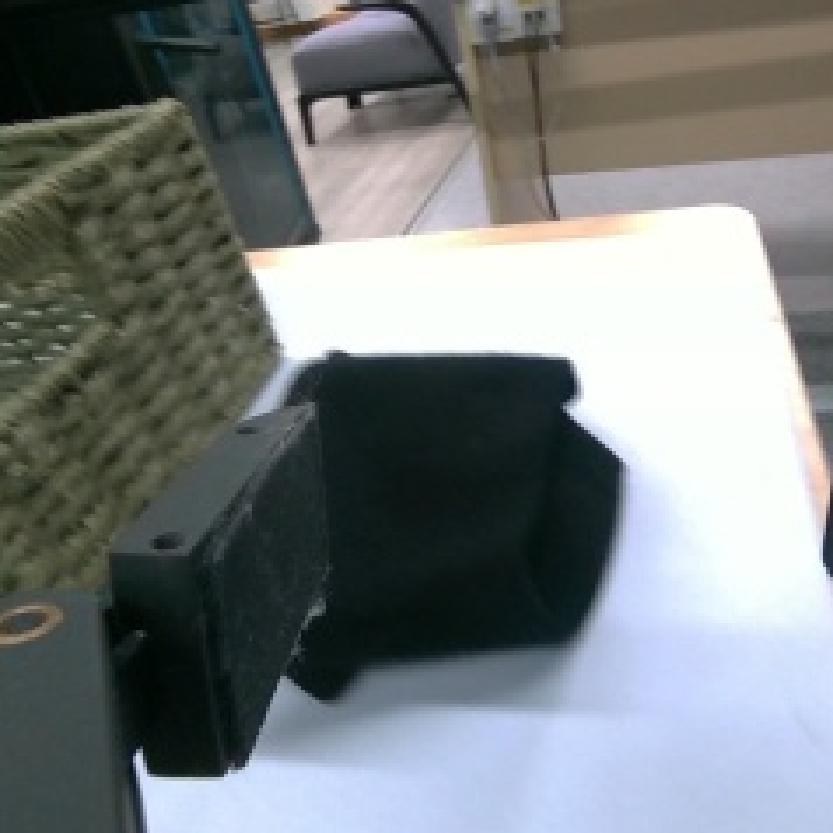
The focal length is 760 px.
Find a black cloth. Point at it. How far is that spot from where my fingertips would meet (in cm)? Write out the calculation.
Where the fingertips would meet: pixel (576, 460), depth ≈ 11.2 cm
Black cloth: pixel (456, 488), depth ≈ 19.4 cm
Forward = object depth - fingertip depth = 19.4 - 11.2 = 8.2 cm
Right of the fingertips ≈ -2.4 cm
Down from the fingertips ≈ 1.2 cm
Distance = √(forward² + right² + down²) = √(8.2² + (-2.4)² + 1.2²) = 8.6 cm
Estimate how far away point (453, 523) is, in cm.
18.8
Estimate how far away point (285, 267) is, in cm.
45.6
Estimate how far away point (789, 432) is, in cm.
25.9
